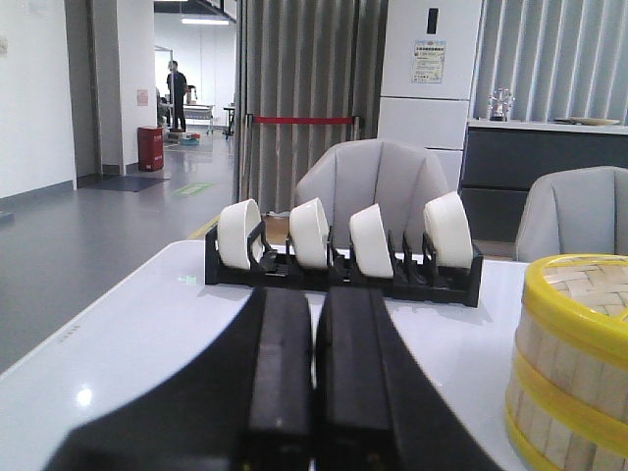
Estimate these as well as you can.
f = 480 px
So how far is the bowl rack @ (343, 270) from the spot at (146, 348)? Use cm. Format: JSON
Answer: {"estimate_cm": 32.4}
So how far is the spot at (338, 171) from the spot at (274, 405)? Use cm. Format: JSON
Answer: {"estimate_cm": 153.2}
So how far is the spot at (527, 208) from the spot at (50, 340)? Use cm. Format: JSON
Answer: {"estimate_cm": 93.3}
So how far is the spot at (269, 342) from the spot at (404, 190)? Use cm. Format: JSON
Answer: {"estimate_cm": 148.5}
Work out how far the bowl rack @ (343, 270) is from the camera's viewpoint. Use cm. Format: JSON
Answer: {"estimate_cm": 75.6}
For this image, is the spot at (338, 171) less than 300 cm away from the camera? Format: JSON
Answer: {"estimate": true}
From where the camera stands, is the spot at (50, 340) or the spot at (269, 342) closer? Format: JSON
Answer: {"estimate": "spot at (269, 342)"}
